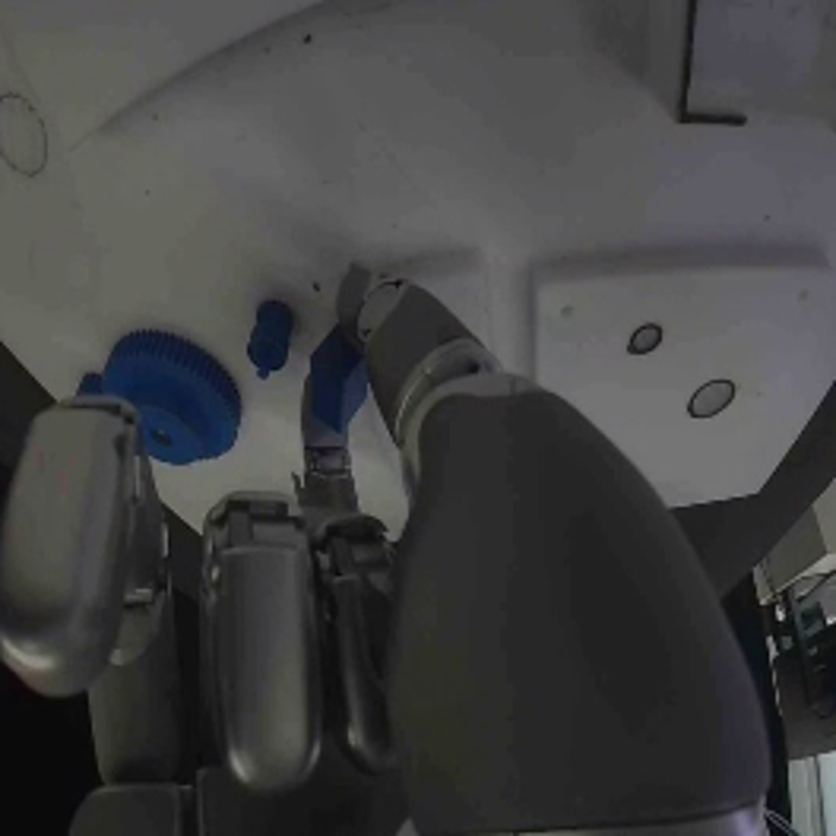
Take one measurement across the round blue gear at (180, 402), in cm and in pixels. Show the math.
Real size ≈ 5.6 cm
Edge pixels: (131, 336), (220, 455)
Size in the image = √((220 − 131)² + (455 − 336)²) = 149 px
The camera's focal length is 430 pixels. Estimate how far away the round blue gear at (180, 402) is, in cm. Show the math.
Depth = focal length × real size / size in the image = 430 × 5.6 / 149 = 16.2 cm
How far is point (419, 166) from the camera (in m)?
0.104
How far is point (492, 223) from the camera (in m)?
0.116
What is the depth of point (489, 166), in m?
0.103
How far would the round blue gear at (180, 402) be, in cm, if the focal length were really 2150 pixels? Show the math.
Depth = focal length × real size / size in the image = 2150 × 5.6 / 149 = 80.8 cm
